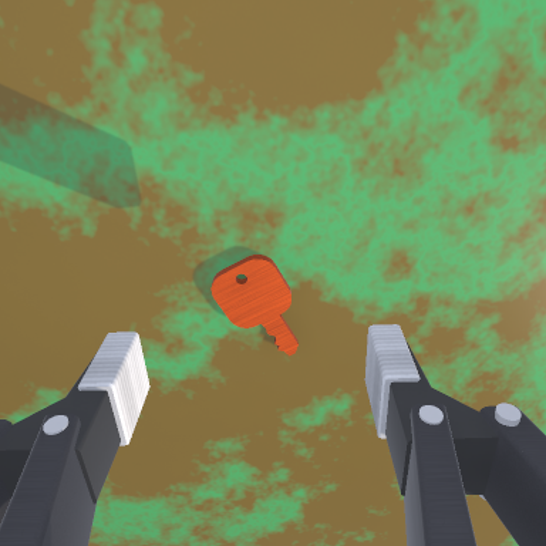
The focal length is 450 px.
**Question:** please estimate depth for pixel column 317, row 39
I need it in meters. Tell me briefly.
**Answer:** Roughly 0.122 m from the viewpoint.

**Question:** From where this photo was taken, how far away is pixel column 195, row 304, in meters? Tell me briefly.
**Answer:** 0.162 m from the camera.

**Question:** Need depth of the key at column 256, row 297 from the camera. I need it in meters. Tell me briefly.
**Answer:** I'd say 0.157 m.

